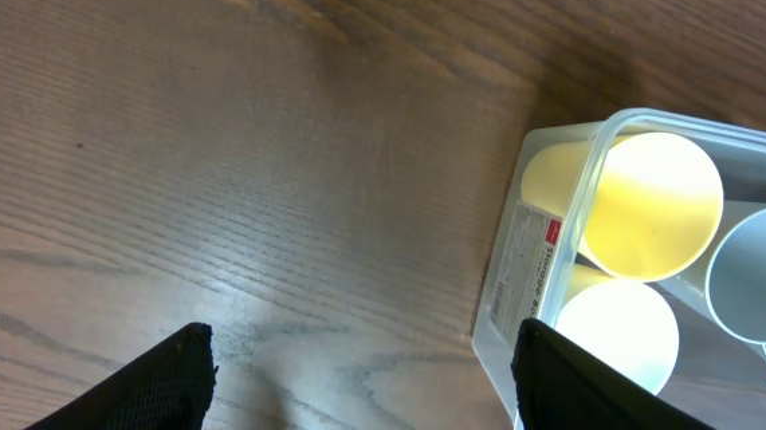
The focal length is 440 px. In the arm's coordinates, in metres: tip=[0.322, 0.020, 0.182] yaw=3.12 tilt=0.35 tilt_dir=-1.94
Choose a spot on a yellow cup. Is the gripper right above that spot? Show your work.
Yellow cup: at (653, 220)
Spot straight below the gripper: (317, 202)
Offset right in the image ≈ 0.181 m
Offset up in the image ≈ 0.000 m
Image right, in the arm's axes = (cos(yaw), sin(yaw)) = (cos(3.12), sin(3.12)) = (-1.000, 0.022)
Image up, in the arm's axes = (-sin(yaw), cos(yaw)) = (-0.022, -1.000)
Move = offset right * image right + offset up * image up = 0.181 * (-1.000, 0.022) + 0.000 * (-0.022, -1.000) = (-0.181, 0.004) m
New position = tip + move = (0.322, 0.020) + (-0.181, 0.004) = (0.141, 0.024) m
Distance to move = sqrt((-0.181)^2 + 0.004^2) = 0.181 m
Lined up (within 0.02 m)? 0.181 >= 0.02, so no
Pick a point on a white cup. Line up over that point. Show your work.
White cup: at (615, 320)
Spot straight below the gripper: (317, 202)
Offset right in the image ≈ 0.149 m
Offset up in the image ≈ -0.049 m
Image right, in the arm's axes = (cos(yaw), sin(yaw)) = (cos(3.12), sin(3.12)) = (-1.000, 0.022)
Image up, in the arm's axes = (-sin(yaw), cos(yaw)) = (-0.022, -1.000)
Move = offset right * image right + offset up * image up = 0.149 * (-1.000, 0.022) + (-0.049) * (-0.022, -1.000) = (-0.148, 0.052) m
New position = tip + move = (0.322, 0.020) + (-0.148, 0.052) = (0.174, 0.072) m
Distance to move = sqrt((-0.148)^2 + 0.052^2) = 0.157 m
Lined up before moving (within 0.02 m)? 0.157 >= 0.02, so no
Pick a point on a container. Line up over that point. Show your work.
Container: at (719, 389)
Spot straight below the gripper: (317, 202)
Offset right in the image ≈ 0.317 m
Offset up in the image ≈ -0.153 m
Image right, in the arm's axes = (cos(yaw), sin(yaw)) = (cos(3.12), sin(3.12)) = (-1.000, 0.022)
Image up, in the arm's axes = (-sin(yaw), cos(yaw)) = (-0.022, -1.000)
Move = offset right * image right + offset up * image up = 0.317 * (-1.000, 0.022) + (-0.153) * (-0.022, -1.000) = (-0.314, 0.160) m
New position = tip + move = (0.322, 0.020) + (-0.314, 0.160) = (0.008, 0.180) m
Distance to move = sqrt((-0.314)^2 + 0.160^2) = 0.352 m
Lined up before moving (within 0.02 m)? 0.352 >= 0.02, so no
